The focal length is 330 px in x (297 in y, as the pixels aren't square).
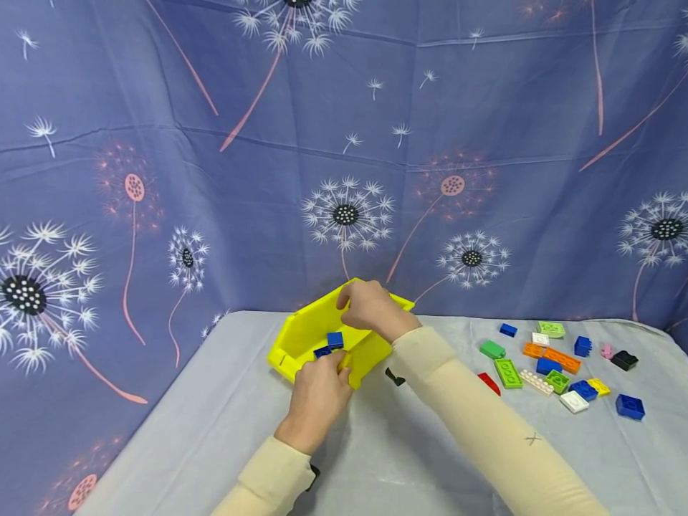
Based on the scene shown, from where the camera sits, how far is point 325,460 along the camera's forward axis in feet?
1.643

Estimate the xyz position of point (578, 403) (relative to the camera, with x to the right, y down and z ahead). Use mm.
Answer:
(403, 278, 533)

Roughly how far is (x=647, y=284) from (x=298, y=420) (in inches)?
30.49

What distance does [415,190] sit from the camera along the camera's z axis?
60.2 centimetres

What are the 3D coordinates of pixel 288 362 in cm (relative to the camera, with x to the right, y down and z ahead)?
(-10.0, 21.3, 62.4)

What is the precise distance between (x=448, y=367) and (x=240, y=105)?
1.773ft

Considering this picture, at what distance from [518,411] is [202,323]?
650mm

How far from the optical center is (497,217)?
0.613 m

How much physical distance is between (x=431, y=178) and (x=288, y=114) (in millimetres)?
268

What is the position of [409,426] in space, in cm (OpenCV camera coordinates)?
(10.8, 30.5, 53.6)

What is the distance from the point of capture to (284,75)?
525 millimetres

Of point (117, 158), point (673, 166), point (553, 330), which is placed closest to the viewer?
point (117, 158)

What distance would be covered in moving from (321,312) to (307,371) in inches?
8.78

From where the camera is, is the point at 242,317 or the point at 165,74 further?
the point at 242,317

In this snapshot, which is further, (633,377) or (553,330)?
(553,330)

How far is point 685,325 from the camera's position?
662 millimetres

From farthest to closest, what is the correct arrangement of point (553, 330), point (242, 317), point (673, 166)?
point (242, 317) > point (553, 330) > point (673, 166)

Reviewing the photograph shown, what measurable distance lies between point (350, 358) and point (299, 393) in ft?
0.379

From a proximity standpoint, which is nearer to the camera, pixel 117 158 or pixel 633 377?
pixel 117 158

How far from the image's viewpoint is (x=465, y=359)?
0.646 meters

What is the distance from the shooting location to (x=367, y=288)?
0.490 meters

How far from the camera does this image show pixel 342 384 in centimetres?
47.8

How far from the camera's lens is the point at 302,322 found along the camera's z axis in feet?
2.168
